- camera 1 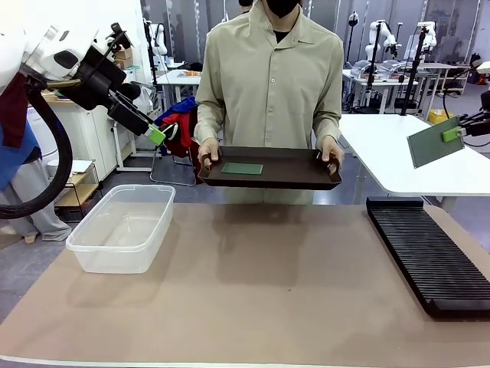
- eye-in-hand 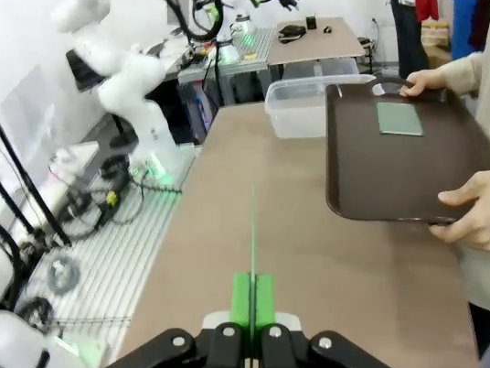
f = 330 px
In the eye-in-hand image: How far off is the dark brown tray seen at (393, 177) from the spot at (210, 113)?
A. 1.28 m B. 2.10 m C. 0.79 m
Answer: B. 2.10 m
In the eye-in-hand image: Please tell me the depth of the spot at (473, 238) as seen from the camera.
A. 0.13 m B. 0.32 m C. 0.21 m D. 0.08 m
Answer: B. 0.32 m
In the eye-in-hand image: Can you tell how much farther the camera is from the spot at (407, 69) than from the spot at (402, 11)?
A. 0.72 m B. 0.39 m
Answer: B. 0.39 m
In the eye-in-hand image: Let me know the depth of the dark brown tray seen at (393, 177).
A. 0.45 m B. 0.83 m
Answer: A. 0.45 m
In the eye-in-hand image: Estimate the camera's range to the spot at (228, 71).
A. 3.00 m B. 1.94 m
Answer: B. 1.94 m
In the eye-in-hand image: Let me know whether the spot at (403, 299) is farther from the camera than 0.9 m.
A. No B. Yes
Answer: A. No
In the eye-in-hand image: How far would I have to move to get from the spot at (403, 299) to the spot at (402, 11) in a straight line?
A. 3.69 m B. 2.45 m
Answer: B. 2.45 m
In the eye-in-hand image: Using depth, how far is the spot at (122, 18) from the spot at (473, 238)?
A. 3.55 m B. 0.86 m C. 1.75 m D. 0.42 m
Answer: A. 3.55 m
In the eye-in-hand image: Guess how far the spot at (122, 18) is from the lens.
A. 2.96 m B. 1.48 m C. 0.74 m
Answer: A. 2.96 m
